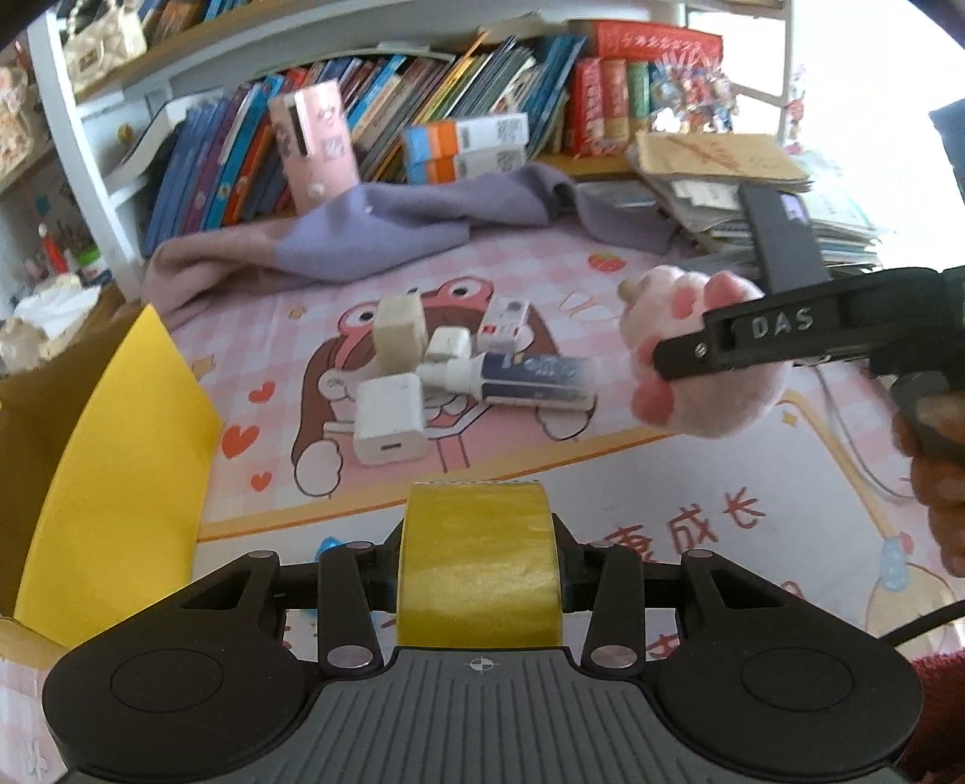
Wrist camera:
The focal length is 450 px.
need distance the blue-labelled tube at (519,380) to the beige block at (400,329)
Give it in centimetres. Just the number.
8.5

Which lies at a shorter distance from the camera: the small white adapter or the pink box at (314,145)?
small white adapter

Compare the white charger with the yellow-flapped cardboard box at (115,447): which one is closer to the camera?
yellow-flapped cardboard box

